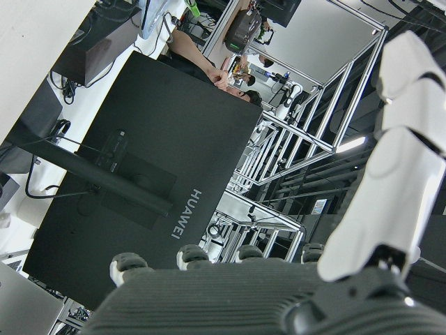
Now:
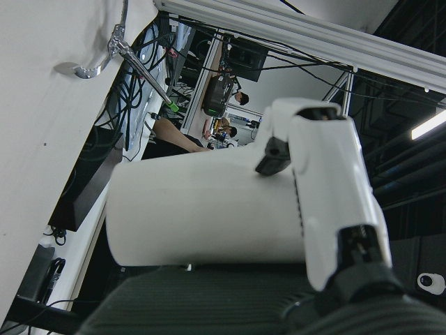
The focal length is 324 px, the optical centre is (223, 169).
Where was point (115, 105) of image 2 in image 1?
out of view
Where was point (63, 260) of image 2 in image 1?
[68, 122]
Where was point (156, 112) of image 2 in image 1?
[177, 17]
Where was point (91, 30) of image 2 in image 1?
out of view
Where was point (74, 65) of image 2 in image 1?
out of view
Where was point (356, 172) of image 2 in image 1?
moved
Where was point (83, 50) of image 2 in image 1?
out of view
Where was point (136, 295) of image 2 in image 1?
on the gripper
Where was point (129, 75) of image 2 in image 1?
out of view
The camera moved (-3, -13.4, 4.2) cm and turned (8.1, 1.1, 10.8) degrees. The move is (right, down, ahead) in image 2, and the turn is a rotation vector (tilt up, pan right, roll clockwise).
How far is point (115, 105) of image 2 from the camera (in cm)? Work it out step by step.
Same point in image 1: out of view, so can't triangulate
Depth ≈ 71.1 cm
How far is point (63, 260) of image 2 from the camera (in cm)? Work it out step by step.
Same point in image 1: (68, 122)
Lens distortion: small
Corrected for the turn = (68, 122) rotated by (-8.1, -1.1, -10.8) degrees = (59, 198)
Disparity in y = 198 − 260 = -62 px
Pixels from centre = 198 − 169 = 29 px
Depth = (focal length × move down − pixels from centre × move ahead) / disparity = (324 × (-13.4) − 29 × 4.2) / (-62) = (-4341.6 − 121.8) / (-62) = -4463.4 / (-62) = 72.0 cm
